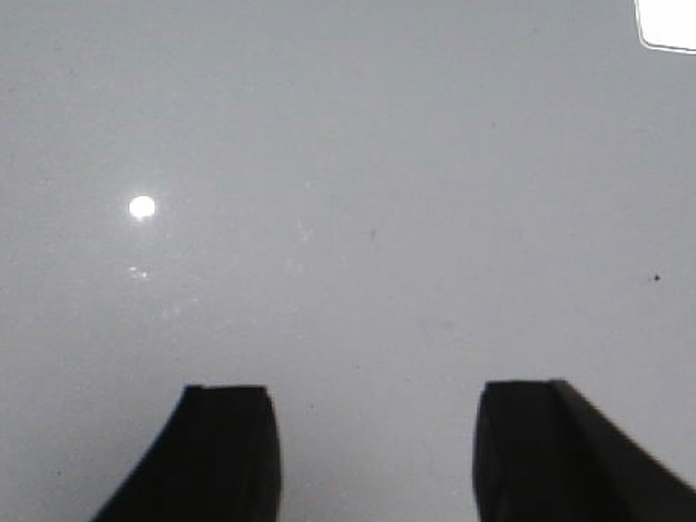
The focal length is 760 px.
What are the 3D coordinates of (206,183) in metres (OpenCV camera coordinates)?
(-0.076, -0.042, 0.410)

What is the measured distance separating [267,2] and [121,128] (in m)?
0.128

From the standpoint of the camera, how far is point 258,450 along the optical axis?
97mm

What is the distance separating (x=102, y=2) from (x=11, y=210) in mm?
153

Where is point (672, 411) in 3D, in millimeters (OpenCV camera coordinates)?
(155, 72, 366)

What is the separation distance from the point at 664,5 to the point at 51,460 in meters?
0.453

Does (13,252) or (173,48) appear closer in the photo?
(13,252)

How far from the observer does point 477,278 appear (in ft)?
1.289

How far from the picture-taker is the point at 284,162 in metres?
0.419

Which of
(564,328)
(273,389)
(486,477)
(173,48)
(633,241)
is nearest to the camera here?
(486,477)

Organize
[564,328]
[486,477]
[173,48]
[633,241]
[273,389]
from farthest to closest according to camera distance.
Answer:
[173,48]
[633,241]
[564,328]
[273,389]
[486,477]

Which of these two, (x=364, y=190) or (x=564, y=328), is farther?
(x=364, y=190)

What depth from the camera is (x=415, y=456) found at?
349 millimetres

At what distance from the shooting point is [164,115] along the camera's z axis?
1.409 feet

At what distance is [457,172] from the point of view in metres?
0.424

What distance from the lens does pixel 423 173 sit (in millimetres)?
422

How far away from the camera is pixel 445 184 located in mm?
419

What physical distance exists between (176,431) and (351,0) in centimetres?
42.8

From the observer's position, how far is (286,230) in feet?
1.309

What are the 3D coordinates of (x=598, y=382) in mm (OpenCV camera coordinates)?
(121, 59, 371)

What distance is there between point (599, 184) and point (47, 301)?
0.299 metres

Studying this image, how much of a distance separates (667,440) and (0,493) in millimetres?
298

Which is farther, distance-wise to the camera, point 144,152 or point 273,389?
point 144,152
